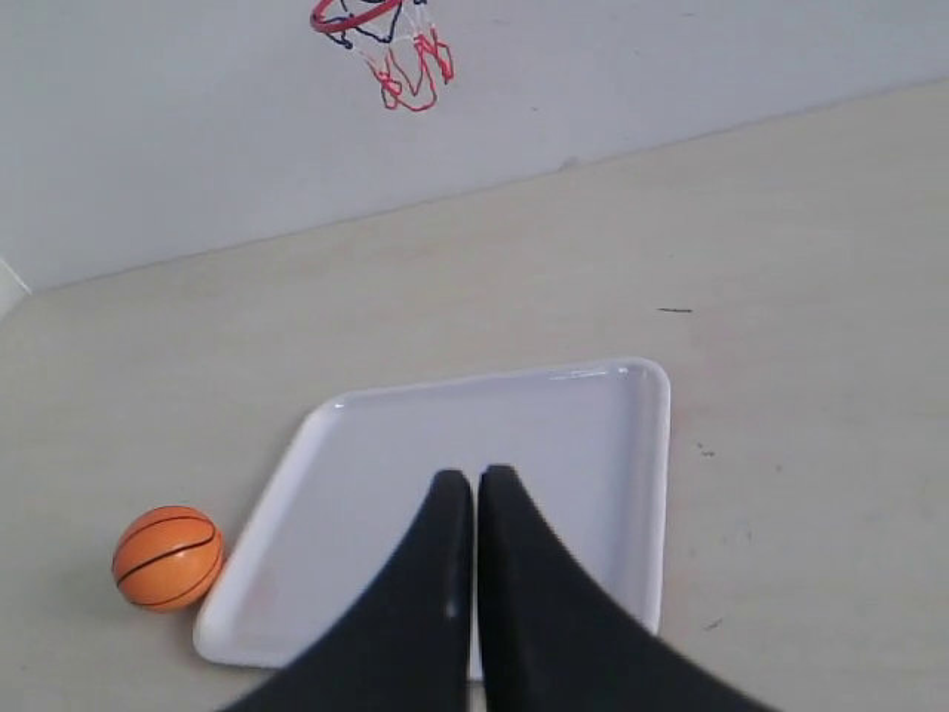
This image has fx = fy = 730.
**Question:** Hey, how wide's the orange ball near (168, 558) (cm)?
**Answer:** approx. 5.8cm

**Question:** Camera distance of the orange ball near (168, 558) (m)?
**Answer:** approx. 0.411m

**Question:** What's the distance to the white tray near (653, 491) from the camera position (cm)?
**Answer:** approx. 36.5cm

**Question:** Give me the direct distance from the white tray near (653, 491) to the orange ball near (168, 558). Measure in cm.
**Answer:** approx. 26.7cm

